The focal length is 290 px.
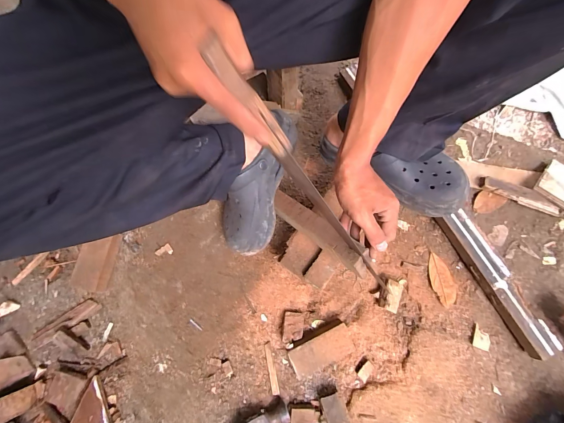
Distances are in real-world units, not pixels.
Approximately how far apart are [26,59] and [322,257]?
0.46 m

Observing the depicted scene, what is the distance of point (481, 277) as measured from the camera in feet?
1.84

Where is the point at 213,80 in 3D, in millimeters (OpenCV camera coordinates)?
(-55, -105, 232)

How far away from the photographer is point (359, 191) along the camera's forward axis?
0.36m

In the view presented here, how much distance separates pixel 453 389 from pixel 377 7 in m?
0.61

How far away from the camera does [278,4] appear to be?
284 mm

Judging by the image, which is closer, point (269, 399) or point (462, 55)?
point (462, 55)

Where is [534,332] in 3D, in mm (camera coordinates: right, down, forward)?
(443, 211, 509)

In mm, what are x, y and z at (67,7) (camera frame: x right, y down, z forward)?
(-217, -206, 293)

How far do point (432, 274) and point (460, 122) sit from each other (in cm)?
30.1

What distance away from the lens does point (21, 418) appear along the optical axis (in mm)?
514

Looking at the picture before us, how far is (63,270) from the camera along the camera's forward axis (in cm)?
61.3

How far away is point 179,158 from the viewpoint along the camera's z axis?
1.412ft

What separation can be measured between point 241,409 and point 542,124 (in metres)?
0.89

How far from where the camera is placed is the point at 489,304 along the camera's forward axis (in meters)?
0.56

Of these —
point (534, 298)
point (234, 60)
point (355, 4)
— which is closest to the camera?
point (234, 60)

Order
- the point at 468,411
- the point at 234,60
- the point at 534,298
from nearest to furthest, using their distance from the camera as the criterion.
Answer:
the point at 234,60, the point at 468,411, the point at 534,298

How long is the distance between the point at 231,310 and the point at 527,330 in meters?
0.54

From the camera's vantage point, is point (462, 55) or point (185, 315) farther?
point (185, 315)

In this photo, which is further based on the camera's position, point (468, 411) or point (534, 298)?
point (534, 298)

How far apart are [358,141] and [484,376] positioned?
509mm

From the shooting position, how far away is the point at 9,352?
1.775 ft

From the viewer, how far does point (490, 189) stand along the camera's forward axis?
0.62 meters
